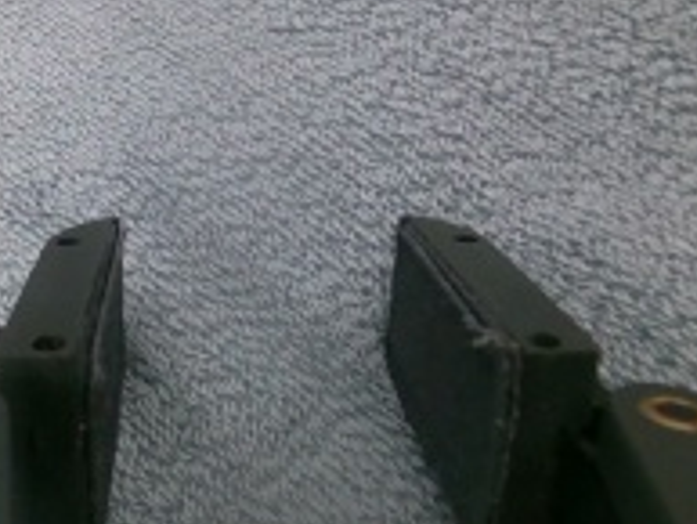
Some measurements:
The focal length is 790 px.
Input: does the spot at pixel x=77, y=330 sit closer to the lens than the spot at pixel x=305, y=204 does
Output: Yes
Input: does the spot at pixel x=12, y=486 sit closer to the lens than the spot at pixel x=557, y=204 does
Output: Yes
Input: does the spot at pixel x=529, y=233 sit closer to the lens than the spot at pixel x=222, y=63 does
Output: Yes
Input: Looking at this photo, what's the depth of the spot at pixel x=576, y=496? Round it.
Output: ~8 centimeters
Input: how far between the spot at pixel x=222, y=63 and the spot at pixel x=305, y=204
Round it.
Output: ~4 centimeters
